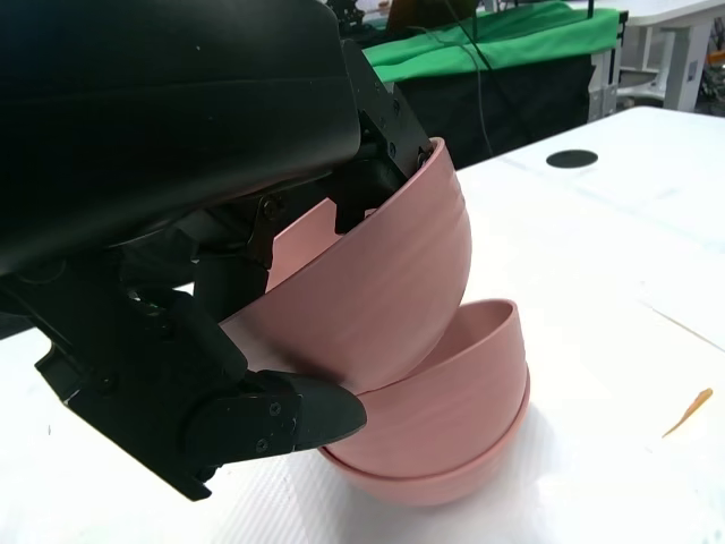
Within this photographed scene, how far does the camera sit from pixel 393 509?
238 mm

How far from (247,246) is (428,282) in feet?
0.179

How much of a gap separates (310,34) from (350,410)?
0.093 metres

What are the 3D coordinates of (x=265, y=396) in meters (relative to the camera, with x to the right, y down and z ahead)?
(-0.023, 0.027, 0.099)

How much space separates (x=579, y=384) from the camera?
278 mm

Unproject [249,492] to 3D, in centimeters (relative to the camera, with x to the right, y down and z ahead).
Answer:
(-7.0, 13.0, 26.3)

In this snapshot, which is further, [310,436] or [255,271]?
[255,271]

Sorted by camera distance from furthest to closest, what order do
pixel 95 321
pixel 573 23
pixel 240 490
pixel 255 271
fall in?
pixel 573 23 → pixel 240 490 → pixel 255 271 → pixel 95 321

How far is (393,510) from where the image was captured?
0.237m

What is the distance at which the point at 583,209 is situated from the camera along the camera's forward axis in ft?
1.480

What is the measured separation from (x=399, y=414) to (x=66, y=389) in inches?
4.81

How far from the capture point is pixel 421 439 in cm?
18.4

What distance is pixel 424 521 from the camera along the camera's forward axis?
228 millimetres

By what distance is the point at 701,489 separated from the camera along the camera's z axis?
213 millimetres

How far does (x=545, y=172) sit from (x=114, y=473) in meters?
0.517

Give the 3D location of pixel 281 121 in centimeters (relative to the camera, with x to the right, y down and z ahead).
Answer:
(-1.4, -2.4, 7.1)

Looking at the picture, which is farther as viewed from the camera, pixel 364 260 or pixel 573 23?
pixel 573 23

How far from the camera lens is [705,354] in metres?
0.276

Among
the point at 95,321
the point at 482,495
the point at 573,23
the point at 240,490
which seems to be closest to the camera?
the point at 95,321

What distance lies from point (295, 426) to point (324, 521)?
6.54 inches

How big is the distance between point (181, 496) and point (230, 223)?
0.217 meters

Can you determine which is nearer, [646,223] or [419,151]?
[419,151]

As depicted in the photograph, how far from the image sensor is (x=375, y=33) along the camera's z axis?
3.663 feet
